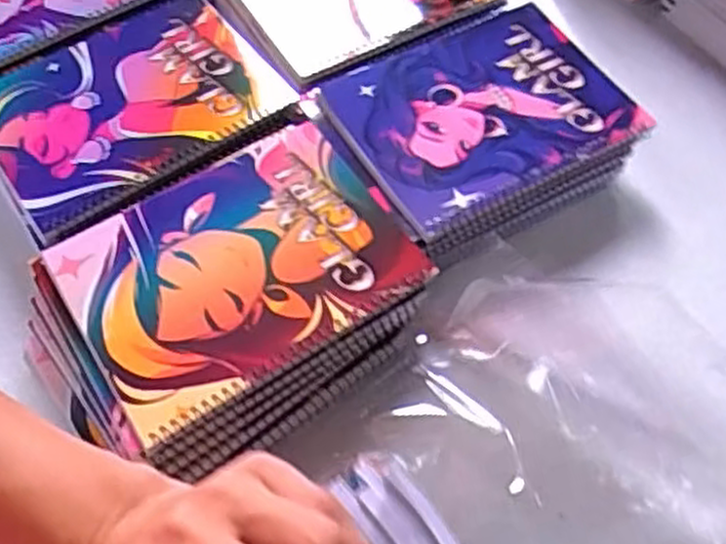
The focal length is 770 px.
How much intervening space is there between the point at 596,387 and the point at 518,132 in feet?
0.58

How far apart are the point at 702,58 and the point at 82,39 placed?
0.50 m

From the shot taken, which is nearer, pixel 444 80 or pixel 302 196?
pixel 302 196

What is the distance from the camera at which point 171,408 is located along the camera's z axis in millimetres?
427

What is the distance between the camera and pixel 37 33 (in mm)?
564

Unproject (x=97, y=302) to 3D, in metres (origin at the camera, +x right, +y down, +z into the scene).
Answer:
(-0.159, 0.018, 0.459)

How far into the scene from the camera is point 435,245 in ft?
1.64

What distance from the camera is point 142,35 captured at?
1.871 feet

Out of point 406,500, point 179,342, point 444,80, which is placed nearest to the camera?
point 406,500

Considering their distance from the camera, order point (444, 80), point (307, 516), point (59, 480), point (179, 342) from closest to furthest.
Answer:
point (307, 516) → point (59, 480) → point (179, 342) → point (444, 80)

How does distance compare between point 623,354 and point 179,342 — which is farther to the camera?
point 623,354

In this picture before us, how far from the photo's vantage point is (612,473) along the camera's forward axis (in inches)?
18.77

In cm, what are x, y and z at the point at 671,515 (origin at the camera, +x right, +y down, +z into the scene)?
(17.8, 13.9, 46.4)

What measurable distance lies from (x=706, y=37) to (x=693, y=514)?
0.38 metres

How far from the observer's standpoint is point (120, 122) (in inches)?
20.60

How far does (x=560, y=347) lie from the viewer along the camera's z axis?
1.646ft

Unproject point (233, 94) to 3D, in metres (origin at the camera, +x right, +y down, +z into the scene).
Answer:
(-0.093, -0.129, 0.540)

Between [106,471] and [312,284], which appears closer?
[106,471]

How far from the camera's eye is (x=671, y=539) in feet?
1.50

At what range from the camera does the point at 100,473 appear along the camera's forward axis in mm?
301

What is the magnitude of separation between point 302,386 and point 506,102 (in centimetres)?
25.0

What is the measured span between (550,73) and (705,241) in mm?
164

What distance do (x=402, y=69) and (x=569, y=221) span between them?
6.45 inches
